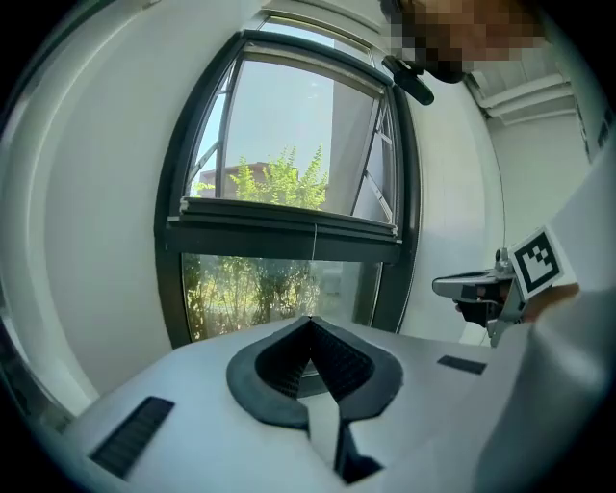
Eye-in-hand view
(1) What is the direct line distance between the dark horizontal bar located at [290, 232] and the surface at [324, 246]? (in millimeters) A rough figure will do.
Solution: 105
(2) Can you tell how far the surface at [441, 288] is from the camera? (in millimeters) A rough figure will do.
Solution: 170
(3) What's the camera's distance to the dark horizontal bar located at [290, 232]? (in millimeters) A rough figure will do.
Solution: 367
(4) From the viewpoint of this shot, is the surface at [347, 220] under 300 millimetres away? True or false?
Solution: False.
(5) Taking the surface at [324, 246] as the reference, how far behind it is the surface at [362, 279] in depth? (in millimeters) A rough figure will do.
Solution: 292
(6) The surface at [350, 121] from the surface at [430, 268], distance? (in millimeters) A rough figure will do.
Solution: 738
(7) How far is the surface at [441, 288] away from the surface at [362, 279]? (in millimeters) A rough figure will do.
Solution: 538
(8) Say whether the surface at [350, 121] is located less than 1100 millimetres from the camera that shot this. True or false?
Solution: True.
